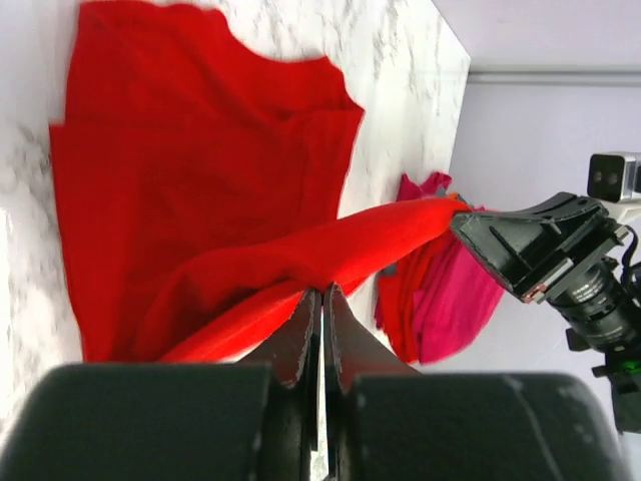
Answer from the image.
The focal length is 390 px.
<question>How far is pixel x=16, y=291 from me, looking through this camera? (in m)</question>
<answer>The depth is 0.195 metres.</answer>
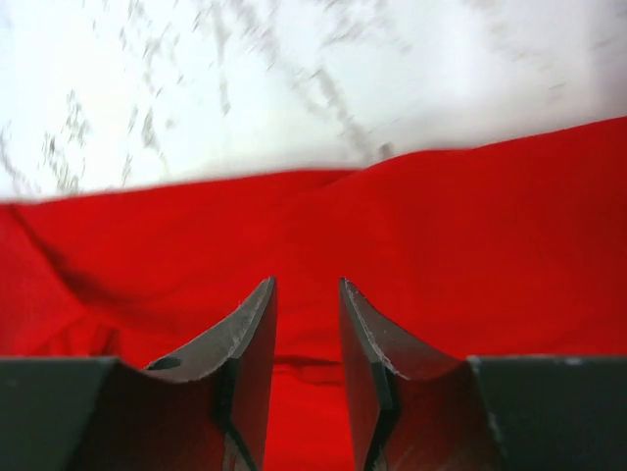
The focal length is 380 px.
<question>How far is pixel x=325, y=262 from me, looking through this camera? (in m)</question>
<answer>The depth is 0.245 metres.</answer>
